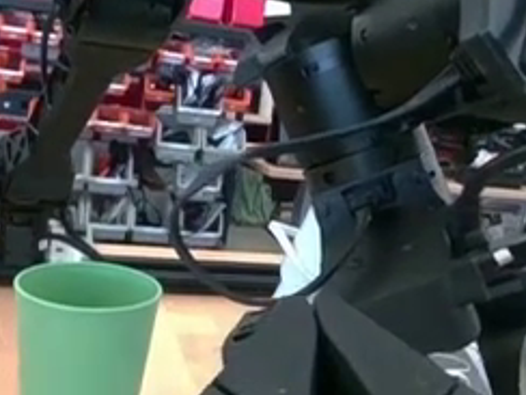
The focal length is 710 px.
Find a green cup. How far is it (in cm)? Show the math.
Pixel: (115, 318)
Opposite edges: (20, 363), (145, 363)
Size in the image = 145 − 20 = 125 px
Actual size ≈ 7.0 cm
Depth = focal length × actual size / size in the image = 710 × 7.0 / 125 = 39.8 cm
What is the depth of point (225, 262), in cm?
86.3
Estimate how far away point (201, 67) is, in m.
2.28
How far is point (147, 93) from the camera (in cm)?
230.0
